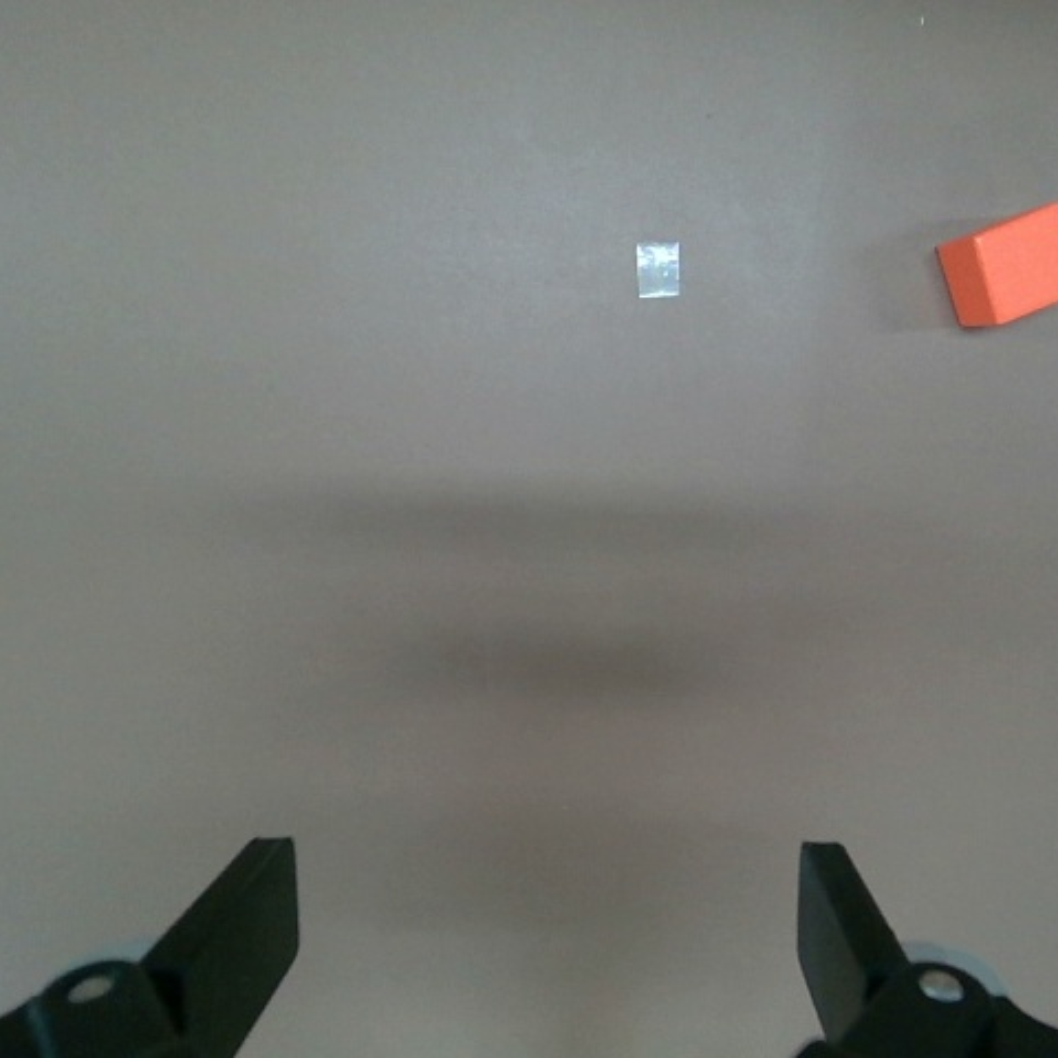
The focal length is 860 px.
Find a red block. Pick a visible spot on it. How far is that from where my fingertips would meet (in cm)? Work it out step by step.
Where the fingertips would meet: at (550, 861), depth ≈ 16.4 cm
Red block: at (1010, 270), depth ≈ 45.0 cm
Ahead = object depth - fingertip depth = 45.0 - 16.4 = 28.6 cm
Right of the fingertips ≈ 22.6 cm
Down from the fingertips ≈ -20.5 cm
Straight-line distance = sqrt(ahead^2 + right^2 + down^2) = sqrt(28.6^2 + 22.6^2 + (-20.5)^2) = 41.8 cm
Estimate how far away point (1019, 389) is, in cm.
50.9
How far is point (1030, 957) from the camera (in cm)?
60.0
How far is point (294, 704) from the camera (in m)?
0.54
